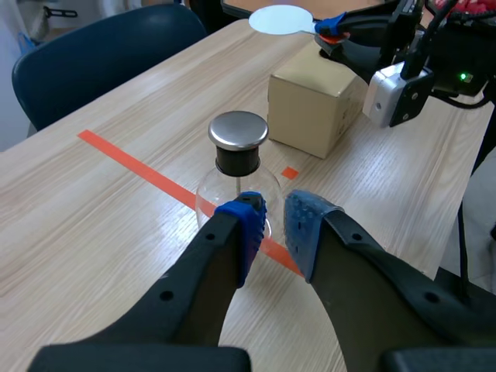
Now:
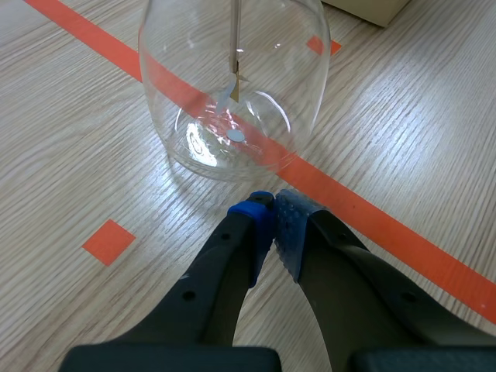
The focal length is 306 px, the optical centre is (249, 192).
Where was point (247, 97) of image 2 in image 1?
hidden
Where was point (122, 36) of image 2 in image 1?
[172, 177]
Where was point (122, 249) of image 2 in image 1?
hidden
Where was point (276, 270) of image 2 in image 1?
[268, 305]
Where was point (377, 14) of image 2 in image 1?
[318, 152]
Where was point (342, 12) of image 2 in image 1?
[299, 150]
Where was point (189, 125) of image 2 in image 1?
hidden
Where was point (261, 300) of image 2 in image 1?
[261, 320]
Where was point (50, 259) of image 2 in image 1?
hidden
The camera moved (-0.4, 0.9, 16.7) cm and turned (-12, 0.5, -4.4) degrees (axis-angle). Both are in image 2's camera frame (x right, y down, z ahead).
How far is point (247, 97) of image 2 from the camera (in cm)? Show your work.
Same point in image 1: hidden, so can't triangulate
Depth ≈ 20.9 cm
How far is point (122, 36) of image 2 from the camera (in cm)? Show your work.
Same point in image 1: (172, 177)
Lens distortion: small
Corrected for the turn = (172, 177) rotated by (12, -0.5, 4.4) degrees = (170, 105)
Disparity in y = 105 − 36 = 69 px
Pixels from centre = 105 − 192 = -87 px
Depth = (focal length × move down − pixels from centre × move ahead) ÷ disparity = (306 × 0.9 − (-87) × 16.7) ÷ 69 = (275.4 − (-1452.9)) ÷ 69 = 1728.3 ÷ 69 = 25.0 cm
